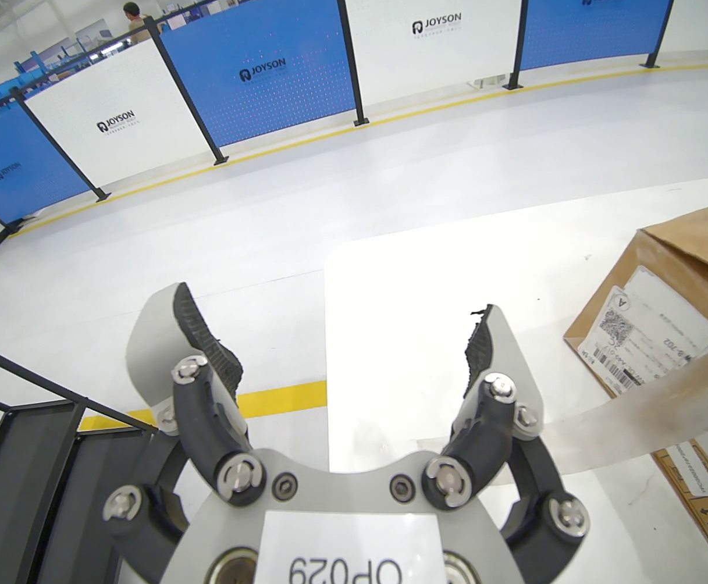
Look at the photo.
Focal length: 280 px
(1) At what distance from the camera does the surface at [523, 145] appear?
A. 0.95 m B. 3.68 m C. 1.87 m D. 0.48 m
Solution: C
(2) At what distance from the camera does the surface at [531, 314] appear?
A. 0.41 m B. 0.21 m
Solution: A
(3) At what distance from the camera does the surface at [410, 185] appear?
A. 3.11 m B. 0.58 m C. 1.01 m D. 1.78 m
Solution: D
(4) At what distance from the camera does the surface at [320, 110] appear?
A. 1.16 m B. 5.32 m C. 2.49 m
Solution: C
